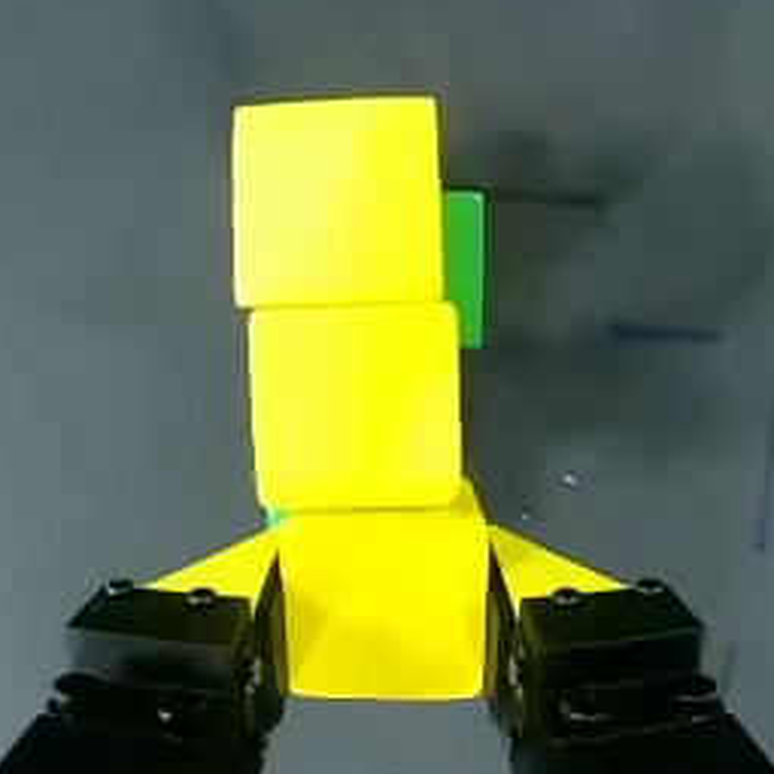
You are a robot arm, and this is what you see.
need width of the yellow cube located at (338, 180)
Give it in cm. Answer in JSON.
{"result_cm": 3.0}
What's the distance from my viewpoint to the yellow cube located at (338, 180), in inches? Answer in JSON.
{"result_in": 3.6}
